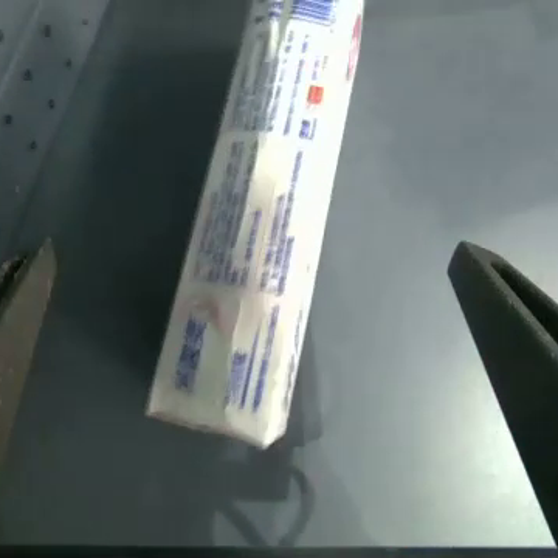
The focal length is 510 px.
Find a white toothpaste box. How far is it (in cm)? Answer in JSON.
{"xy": [258, 233], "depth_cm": 16.1}
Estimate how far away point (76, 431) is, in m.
0.210
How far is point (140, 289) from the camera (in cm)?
22.5
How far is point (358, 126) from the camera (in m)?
0.229
